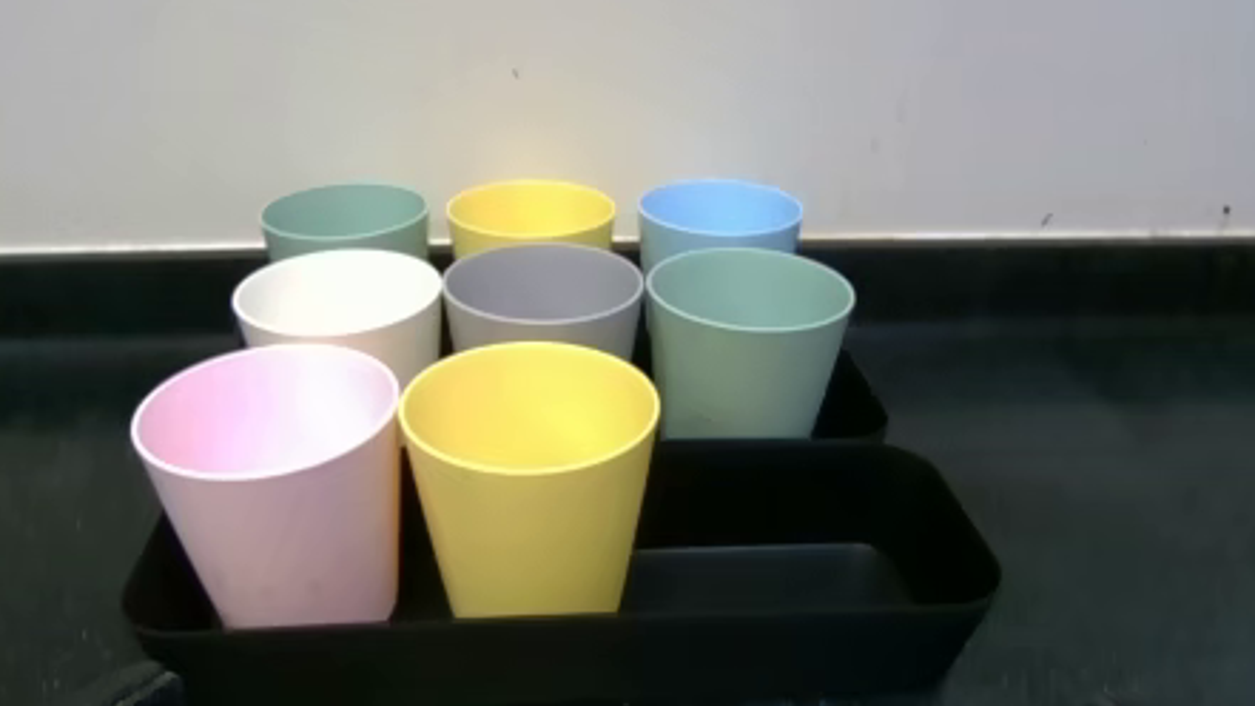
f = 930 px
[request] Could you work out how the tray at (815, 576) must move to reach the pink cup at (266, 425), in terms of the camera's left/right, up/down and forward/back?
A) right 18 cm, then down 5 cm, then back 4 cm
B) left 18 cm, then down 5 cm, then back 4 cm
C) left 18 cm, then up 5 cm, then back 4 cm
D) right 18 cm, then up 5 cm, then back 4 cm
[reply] C
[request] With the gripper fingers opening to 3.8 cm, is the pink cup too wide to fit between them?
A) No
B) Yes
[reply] B
